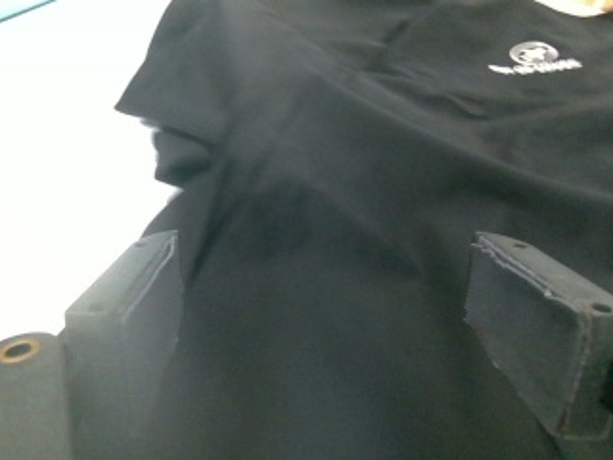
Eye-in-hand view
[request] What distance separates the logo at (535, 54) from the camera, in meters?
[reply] around 0.276 m
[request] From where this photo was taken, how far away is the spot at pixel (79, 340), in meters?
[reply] around 0.063 m
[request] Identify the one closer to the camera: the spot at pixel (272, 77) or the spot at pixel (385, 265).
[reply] the spot at pixel (385, 265)
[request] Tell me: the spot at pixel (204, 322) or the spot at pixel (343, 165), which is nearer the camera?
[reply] the spot at pixel (204, 322)
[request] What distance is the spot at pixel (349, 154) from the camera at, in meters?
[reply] around 0.214 m
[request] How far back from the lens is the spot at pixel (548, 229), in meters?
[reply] around 0.195 m
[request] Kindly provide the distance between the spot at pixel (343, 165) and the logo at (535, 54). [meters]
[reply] around 0.167 m
